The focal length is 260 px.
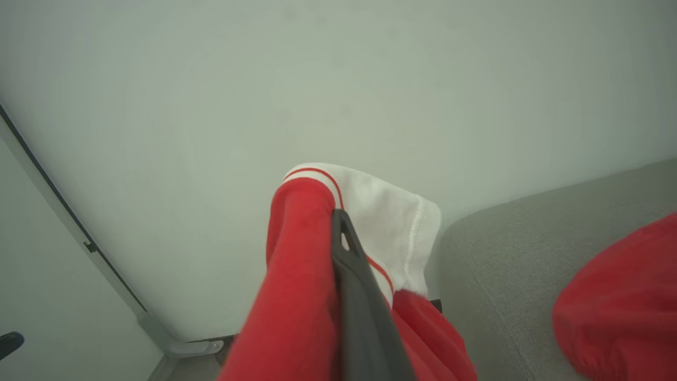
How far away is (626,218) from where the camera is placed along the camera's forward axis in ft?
1.058

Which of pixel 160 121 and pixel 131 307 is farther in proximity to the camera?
pixel 131 307

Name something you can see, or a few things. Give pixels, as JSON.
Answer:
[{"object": "cloth", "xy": [302, 275]}]

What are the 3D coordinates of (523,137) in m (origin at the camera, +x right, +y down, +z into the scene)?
(0.338, -0.135, 0.470)

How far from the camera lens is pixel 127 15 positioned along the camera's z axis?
1.446 ft

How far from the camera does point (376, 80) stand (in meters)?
0.458

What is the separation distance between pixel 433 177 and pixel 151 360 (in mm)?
963

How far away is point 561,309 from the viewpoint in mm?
220

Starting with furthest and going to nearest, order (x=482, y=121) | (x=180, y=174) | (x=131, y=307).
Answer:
(x=131, y=307), (x=180, y=174), (x=482, y=121)

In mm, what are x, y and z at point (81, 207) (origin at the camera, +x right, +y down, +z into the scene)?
(-685, -8, 658)

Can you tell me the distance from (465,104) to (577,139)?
217 millimetres

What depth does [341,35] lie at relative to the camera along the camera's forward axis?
432 mm

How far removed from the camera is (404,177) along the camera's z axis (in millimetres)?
534

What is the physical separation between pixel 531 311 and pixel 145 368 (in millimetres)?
984

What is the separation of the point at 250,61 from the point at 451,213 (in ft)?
1.632

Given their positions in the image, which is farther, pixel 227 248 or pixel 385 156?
pixel 227 248

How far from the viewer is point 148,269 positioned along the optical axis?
2.412ft

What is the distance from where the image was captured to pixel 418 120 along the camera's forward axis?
1.578 ft
